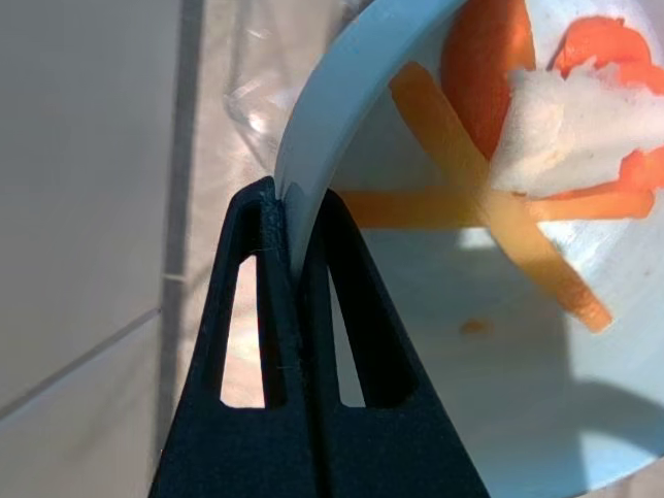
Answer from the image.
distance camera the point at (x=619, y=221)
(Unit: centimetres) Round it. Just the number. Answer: 17
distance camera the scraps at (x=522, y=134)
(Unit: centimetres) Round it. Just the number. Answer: 13
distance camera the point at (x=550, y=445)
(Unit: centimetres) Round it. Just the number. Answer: 16
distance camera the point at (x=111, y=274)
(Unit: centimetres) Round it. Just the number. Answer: 41
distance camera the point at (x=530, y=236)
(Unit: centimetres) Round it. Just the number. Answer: 15
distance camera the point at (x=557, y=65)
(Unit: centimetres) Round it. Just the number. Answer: 14
